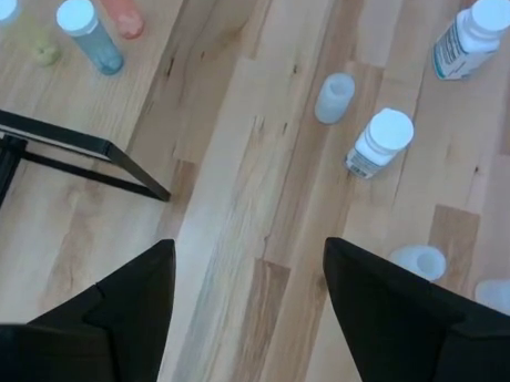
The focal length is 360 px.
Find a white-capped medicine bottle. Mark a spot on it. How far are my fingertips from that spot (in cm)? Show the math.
Where the fingertips would meet: at (249, 256), depth ≈ 11.0 cm
White-capped medicine bottle: at (468, 44), depth ≈ 36.3 cm
Forward = object depth - fingertip depth = 36.3 - 11.0 = 25.3 cm
Right of the fingertips ≈ 24.7 cm
Down from the fingertips ≈ -17.1 cm
Straight-line distance = sqrt(forward^2 + right^2 + down^2) = sqrt(25.3^2 + 24.7^2 + (-17.1)^2) = 39.3 cm
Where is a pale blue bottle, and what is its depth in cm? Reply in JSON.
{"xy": [78, 22], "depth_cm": 24.3}
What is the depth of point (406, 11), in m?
0.444
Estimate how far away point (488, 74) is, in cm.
41.6
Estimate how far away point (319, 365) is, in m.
0.372
